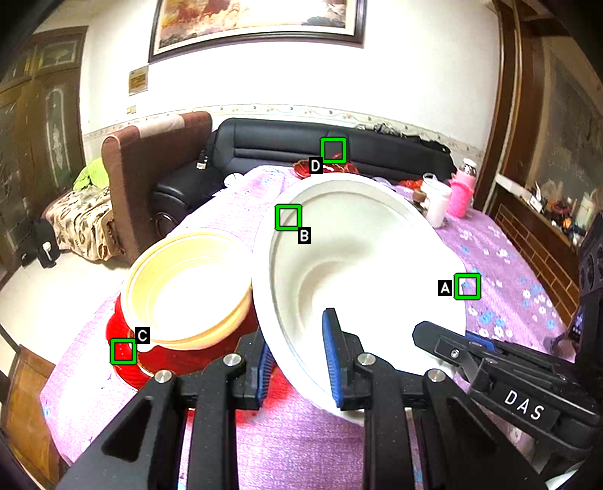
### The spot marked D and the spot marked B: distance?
58.6 inches

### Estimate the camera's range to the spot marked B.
4.9 inches

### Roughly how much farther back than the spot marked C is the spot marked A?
7.3 inches

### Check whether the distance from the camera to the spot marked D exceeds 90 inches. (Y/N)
N

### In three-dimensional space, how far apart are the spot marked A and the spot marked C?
20.7 inches

